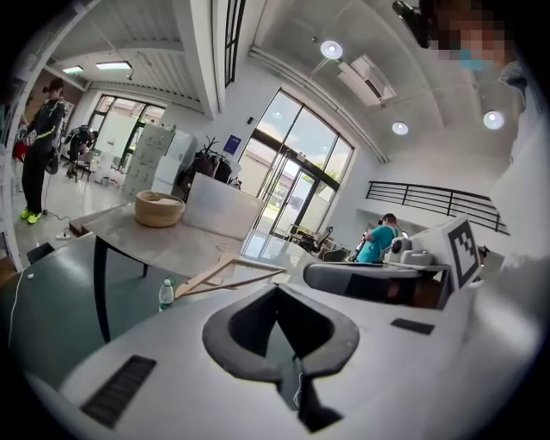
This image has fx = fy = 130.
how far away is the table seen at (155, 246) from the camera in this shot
approx. 30.3 centimetres
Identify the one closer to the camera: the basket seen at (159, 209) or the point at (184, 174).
the basket seen at (159, 209)
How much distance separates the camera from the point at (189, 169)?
approx. 248.3 centimetres
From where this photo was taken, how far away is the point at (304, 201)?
approx. 439.0 centimetres
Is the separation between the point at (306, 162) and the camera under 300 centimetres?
no
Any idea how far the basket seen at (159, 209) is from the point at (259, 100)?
approx. 418.4 centimetres
